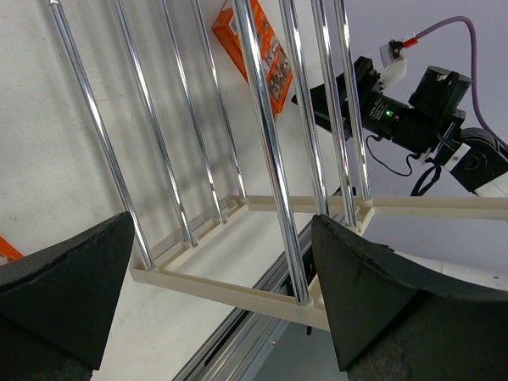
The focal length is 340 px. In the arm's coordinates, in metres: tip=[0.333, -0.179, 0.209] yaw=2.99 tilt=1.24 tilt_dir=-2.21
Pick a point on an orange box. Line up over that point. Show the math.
Orange box: pixel (279, 75)
Where the gripper would land: (36, 215)
Error right in the picture ≈ 0.343 m
Error up in the picture ≈ 0.227 m
Picture right, in the arm's axes = (cos(yaw), sin(yaw)) = (cos(2.99), sin(2.99)) = (-0.989, 0.151)
Picture up, in the arm's axes = (-sin(yaw), cos(yaw)) = (-0.151, -0.989)
Move = error right · picture right + error up · picture up = 0.343 · (-0.989, 0.151) + 0.227 · (-0.151, -0.989) = (-0.374, -0.173) m
Goal = tip + move = (0.333, -0.179) + (-0.374, -0.173) = (-0.041, -0.352) m
Length of the move = √((-0.374)² + (-0.173)²) = 0.412 m
Lined up before moving (within 0.02 m)? 0.412 ≥ 0.02, so no
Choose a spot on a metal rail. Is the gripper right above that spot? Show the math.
Metal rail: pixel (82, 83)
Where the gripper would land: (36, 215)
Error right in the picture ≈ 0.021 m
Error up in the picture ≈ 0.110 m
Picture right, in the arm's axes = (cos(yaw), sin(yaw)) = (cos(2.99), sin(2.99)) = (-0.989, 0.151)
Picture up, in the arm's axes = (-sin(yaw), cos(yaw)) = (-0.151, -0.989)
Move = error right · picture right + error up · picture up = 0.021 · (-0.989, 0.151) + 0.110 · (-0.151, -0.989) = (-0.037, -0.106) m
Goal = tip + move = (0.333, -0.179) + (-0.037, -0.106) = (0.296, -0.285) m
Length of the move = √((-0.037)² + (-0.106)²) = 0.112 m
Lined up (within 0.02 m)? 0.112 ≥ 0.02, so no
